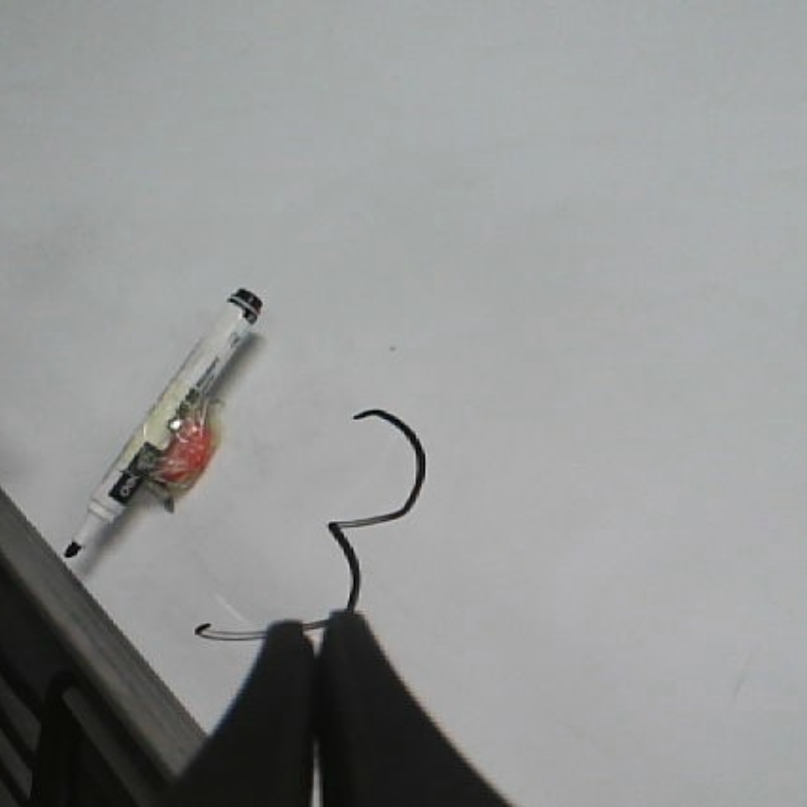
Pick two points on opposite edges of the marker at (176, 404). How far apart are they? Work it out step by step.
Actual size: about 13.9 cm
Endpoints: (69, 559), (252, 295)
Size in pixels = sqrt((252 - 69)^2 + (559 - 295)^2) = 321 px
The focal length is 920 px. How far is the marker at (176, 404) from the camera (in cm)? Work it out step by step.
Distance from the camera = focal length * actual size / size in pixels = 920 * 13.9 / 321 = 39.8 cm
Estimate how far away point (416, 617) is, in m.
0.330
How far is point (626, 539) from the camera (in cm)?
30.8
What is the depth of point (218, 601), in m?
0.370
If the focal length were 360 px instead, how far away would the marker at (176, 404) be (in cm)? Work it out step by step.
Distance from the camera = focal length * actual size / size in pixels = 360 * 13.9 / 321 = 15.6 cm
